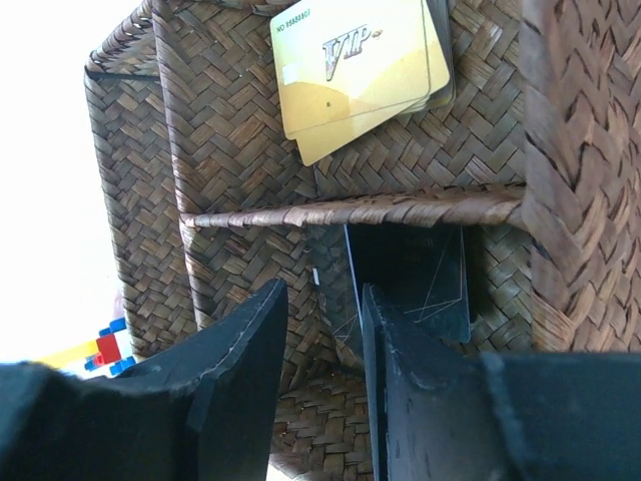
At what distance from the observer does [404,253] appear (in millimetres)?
176

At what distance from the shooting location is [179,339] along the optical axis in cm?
29.4

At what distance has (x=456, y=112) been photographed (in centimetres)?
16.4

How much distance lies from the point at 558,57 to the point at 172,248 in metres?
0.262

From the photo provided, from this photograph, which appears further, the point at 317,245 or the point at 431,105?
the point at 317,245

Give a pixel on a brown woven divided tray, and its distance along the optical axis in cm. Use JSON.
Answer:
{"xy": [581, 149], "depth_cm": 8.0}

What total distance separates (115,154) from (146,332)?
4.43 inches

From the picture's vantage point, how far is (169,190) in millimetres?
289

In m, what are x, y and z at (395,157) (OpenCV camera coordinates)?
(0.034, -0.037, 0.191)

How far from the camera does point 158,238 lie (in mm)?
285

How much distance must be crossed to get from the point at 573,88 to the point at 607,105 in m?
0.018

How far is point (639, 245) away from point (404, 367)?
0.278ft

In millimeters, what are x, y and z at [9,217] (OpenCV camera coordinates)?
(-385, -28, 547)

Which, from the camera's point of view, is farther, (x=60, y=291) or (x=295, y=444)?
(x=60, y=291)

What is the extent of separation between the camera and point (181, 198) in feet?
0.607

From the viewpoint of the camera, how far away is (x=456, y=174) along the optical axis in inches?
6.63

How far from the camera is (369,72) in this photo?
164 mm

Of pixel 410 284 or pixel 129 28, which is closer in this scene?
pixel 410 284
